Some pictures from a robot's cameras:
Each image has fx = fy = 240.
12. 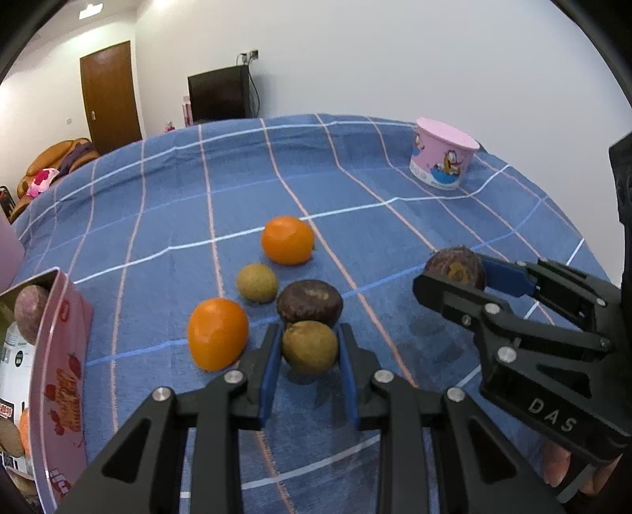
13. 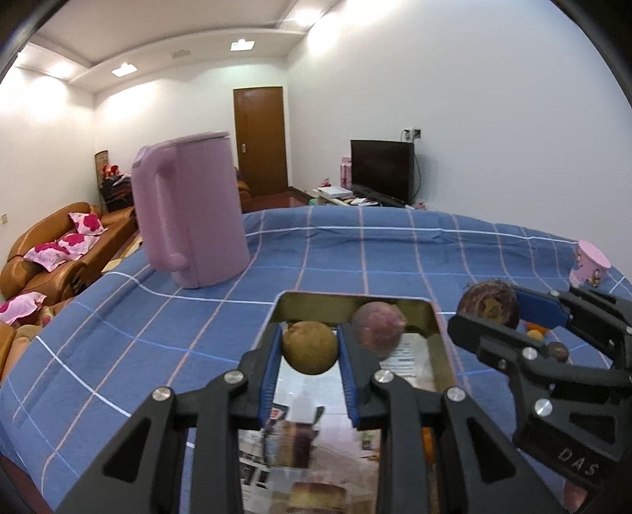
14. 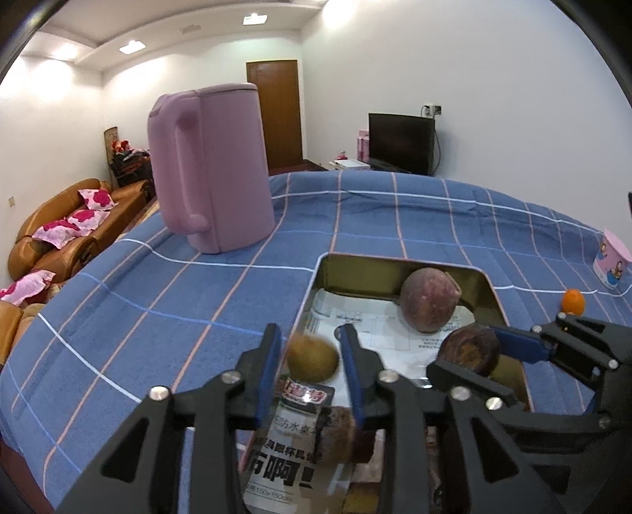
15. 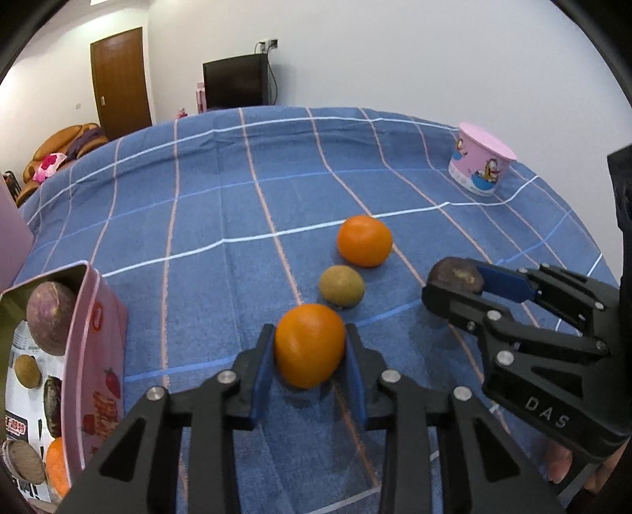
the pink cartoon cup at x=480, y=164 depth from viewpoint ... 25 centimeters
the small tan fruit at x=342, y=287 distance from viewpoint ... 14 centimeters
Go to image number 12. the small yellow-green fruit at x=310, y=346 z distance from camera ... 10 centimeters
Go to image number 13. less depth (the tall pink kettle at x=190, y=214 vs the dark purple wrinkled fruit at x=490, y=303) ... the dark purple wrinkled fruit
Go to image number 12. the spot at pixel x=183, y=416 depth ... 6 centimeters
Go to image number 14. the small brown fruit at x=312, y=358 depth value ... 10 centimeters
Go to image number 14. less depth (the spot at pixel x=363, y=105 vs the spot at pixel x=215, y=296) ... the spot at pixel x=215, y=296
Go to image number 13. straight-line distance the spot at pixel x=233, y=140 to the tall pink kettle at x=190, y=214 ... 412 centimeters
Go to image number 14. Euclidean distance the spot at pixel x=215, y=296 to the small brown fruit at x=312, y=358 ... 16 centimeters
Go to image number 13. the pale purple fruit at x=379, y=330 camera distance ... 19 centimeters
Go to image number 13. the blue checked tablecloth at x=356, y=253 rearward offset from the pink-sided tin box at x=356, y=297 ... 16 centimeters
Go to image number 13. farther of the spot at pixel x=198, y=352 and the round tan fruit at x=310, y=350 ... the spot at pixel x=198, y=352
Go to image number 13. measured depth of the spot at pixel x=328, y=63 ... 207 centimeters
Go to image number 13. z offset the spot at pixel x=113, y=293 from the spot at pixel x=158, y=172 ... 4 centimeters
